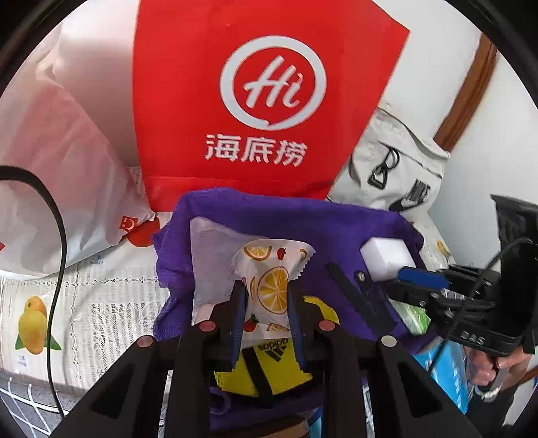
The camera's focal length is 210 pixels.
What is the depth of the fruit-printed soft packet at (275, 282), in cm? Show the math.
Real size ≈ 6.2 cm
Endpoints: (271, 239), (282, 338)
Size in the image = √((282 − 271)² + (338 − 239)²) = 100 px
Depth = focal length × real size ÷ size in the image = 210 × 6.2 ÷ 100 = 13.0 cm
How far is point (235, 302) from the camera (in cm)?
9.4
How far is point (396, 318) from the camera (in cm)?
21.2
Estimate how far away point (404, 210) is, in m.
0.306
